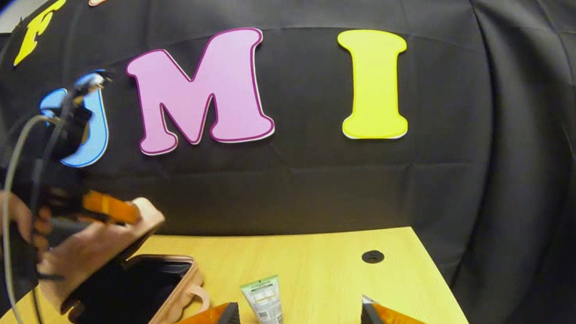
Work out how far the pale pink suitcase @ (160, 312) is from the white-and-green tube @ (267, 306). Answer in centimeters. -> I get 19.8 cm.
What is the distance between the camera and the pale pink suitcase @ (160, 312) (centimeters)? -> It's 31.4 cm away.
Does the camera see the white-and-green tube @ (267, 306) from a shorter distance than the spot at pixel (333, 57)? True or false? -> True
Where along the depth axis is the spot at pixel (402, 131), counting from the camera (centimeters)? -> It's 57.1 cm away.
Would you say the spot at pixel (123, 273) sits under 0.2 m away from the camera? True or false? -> False
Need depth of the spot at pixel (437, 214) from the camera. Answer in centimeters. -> Approximately 63.2 cm.
